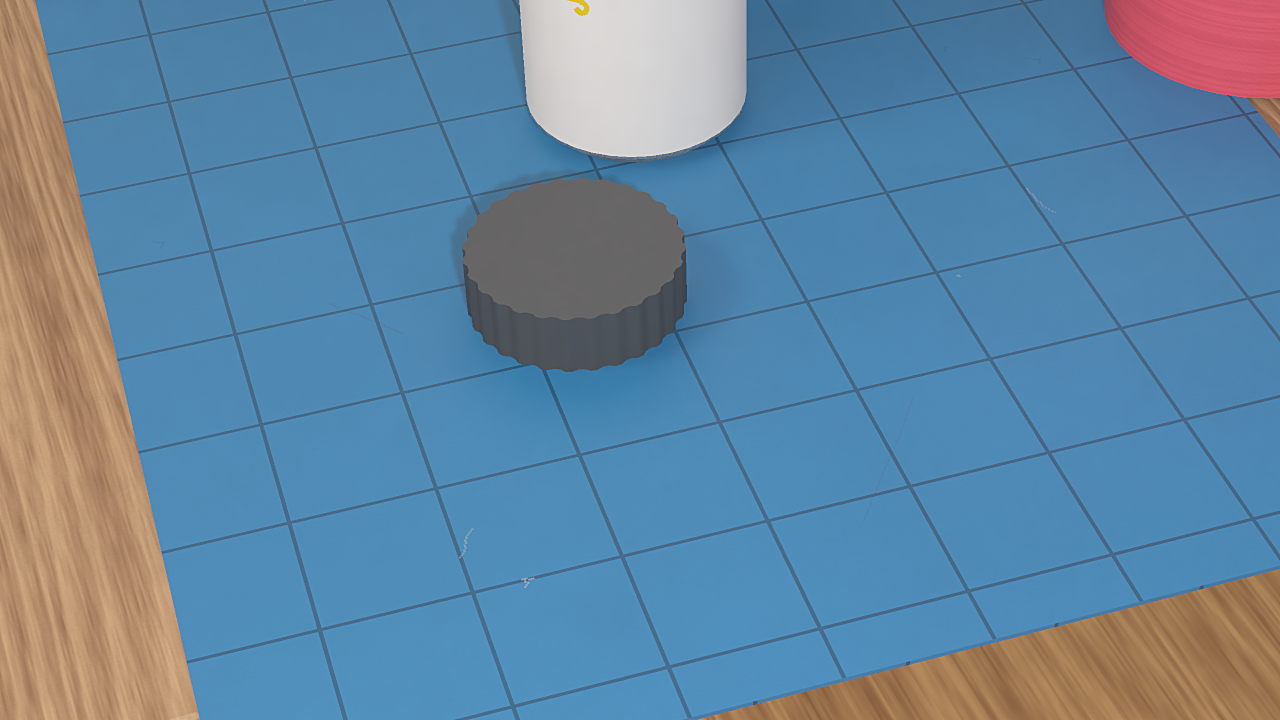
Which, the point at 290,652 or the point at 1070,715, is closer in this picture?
the point at 290,652

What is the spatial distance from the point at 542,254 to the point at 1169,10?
8.26 inches

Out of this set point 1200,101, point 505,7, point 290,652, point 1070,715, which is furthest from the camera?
point 1070,715

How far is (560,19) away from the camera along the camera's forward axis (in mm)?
707

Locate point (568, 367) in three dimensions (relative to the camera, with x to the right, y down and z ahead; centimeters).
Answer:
(-1.9, 0.2, 66.8)

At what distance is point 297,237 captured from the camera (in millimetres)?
716

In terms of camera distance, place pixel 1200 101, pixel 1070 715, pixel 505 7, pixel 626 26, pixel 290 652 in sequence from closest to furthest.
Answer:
pixel 290 652, pixel 626 26, pixel 1200 101, pixel 505 7, pixel 1070 715

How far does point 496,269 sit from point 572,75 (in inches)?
2.93

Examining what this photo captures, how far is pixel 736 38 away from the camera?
726 millimetres

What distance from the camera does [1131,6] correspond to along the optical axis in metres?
0.761

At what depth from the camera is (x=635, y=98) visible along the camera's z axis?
28.22 inches

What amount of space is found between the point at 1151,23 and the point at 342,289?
25.6cm

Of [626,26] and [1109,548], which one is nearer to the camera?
[1109,548]

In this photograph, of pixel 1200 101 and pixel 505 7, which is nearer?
pixel 1200 101

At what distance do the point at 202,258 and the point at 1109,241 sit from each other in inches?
10.04

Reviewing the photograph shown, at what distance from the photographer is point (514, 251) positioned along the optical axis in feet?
2.228

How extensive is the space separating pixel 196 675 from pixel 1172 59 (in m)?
0.351

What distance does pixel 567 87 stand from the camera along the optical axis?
722mm

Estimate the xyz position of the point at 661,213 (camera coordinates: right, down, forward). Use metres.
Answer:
(0.006, -0.040, 0.689)

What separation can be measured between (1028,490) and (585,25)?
0.184m

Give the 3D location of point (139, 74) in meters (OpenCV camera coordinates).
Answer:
(-0.155, -0.088, 0.778)

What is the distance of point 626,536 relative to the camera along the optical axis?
24.55 inches

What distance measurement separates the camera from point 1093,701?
1525mm
